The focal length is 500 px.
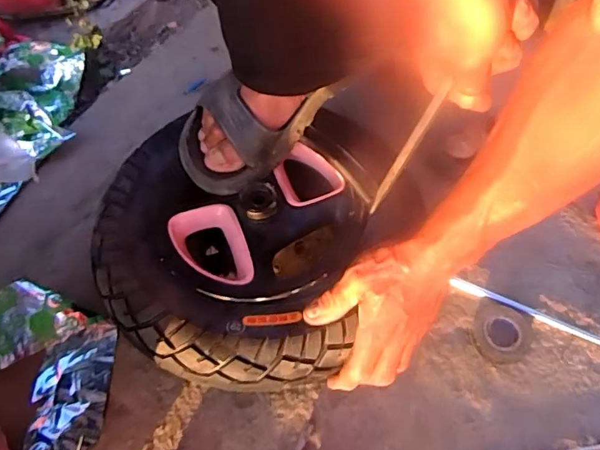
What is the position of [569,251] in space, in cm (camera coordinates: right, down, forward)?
(31.5, 3.1, 56.5)

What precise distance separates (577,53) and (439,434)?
1.194 feet

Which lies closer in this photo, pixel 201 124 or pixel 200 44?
pixel 201 124

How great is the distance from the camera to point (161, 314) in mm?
451

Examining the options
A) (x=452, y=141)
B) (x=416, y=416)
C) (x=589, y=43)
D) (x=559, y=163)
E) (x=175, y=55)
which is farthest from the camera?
(x=175, y=55)

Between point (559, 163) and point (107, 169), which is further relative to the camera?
point (107, 169)

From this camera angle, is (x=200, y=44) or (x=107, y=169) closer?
(x=107, y=169)

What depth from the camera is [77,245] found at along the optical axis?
0.606 m

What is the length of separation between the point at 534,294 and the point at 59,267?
533 mm

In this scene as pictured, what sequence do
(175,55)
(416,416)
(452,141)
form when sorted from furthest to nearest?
(175,55) > (452,141) > (416,416)

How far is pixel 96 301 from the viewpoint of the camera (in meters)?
0.545

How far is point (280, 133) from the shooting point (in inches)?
20.53

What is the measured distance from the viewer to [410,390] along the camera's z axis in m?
0.494

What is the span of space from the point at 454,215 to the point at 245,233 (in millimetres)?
224

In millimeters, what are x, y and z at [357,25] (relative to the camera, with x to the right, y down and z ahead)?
(66, -227, 543)

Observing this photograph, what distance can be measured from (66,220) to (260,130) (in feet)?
0.924

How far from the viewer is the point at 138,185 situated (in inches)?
21.21

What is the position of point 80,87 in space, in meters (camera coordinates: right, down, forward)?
(-0.327, -0.209, 0.760)

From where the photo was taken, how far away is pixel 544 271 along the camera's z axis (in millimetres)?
553

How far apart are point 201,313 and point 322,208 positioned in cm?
16.0

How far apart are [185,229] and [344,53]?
260mm

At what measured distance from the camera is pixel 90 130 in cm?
72.4

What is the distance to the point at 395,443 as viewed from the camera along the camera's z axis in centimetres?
47.5
